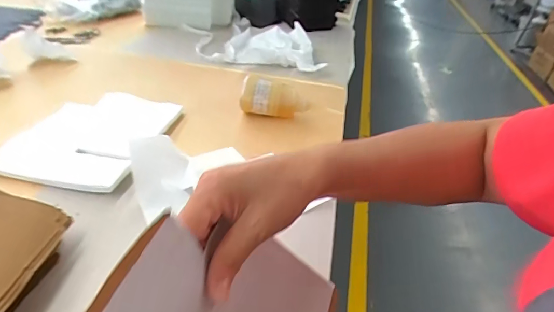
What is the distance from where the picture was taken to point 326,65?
0.844m

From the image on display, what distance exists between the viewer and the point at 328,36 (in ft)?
3.617

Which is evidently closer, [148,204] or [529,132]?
[529,132]

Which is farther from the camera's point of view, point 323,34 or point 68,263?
point 323,34

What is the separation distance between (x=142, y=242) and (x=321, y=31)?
92.3 cm

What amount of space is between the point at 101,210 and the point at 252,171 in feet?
0.875

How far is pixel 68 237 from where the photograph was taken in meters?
0.414

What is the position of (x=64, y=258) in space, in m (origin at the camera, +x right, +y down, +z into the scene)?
(-0.221, 0.107, 0.392)

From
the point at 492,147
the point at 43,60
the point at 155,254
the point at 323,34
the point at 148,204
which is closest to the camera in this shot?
the point at 155,254

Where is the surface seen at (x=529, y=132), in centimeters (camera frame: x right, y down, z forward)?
(21.5, -2.0, 32.2)

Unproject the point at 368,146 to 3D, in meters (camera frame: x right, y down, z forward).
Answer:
(0.084, -0.008, 0.348)

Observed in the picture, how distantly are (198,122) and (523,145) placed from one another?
515 mm

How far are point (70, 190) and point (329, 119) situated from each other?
427 millimetres

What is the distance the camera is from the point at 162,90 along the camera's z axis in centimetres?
69.1

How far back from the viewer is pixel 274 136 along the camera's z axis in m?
0.710

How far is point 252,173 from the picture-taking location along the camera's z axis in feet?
0.887

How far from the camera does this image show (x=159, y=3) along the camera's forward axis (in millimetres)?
1077

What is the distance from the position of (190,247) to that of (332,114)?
1.550ft

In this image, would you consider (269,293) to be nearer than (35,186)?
Yes

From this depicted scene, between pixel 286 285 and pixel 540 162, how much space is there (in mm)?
228

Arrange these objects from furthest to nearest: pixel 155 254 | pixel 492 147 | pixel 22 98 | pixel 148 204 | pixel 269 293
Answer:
pixel 22 98, pixel 148 204, pixel 492 147, pixel 269 293, pixel 155 254

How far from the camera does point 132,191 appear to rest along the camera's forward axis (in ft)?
1.539

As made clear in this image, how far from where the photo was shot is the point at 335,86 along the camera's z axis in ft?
2.644
